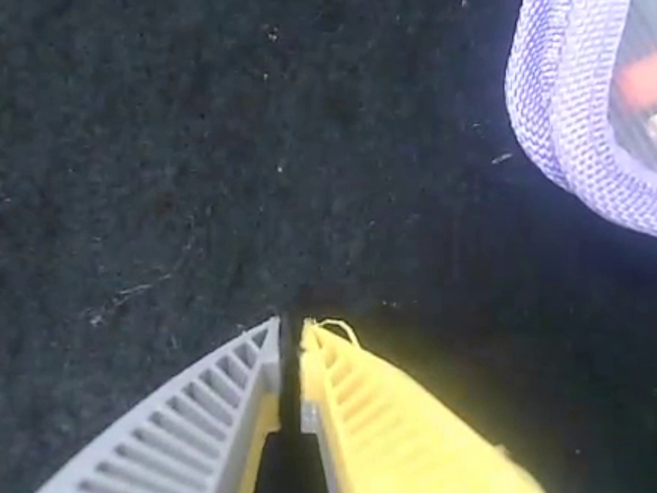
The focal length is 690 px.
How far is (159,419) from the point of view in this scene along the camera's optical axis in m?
0.10

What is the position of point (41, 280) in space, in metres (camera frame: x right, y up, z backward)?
(-0.058, -0.007, -0.141)

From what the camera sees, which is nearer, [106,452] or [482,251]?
[106,452]

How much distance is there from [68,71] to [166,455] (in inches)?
3.34

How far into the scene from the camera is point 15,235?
141 mm

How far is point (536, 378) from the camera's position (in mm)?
140

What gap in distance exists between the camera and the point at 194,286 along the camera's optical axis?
0.462ft

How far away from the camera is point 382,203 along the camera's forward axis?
141 millimetres

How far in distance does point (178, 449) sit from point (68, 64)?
0.281 feet

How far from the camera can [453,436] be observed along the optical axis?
98 mm

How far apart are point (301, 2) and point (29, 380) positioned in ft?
0.31

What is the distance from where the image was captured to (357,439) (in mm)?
100

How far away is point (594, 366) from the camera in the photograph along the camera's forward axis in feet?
0.46

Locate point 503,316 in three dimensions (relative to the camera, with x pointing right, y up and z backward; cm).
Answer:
(3.6, -1.4, -14.0)

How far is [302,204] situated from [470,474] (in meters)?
0.07

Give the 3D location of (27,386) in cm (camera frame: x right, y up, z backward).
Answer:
(-6.0, -2.8, -14.1)

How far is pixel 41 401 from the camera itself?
140 mm

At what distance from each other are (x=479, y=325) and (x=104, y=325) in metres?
0.08

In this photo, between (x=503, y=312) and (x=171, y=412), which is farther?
(x=503, y=312)

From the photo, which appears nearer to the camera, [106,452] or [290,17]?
[106,452]
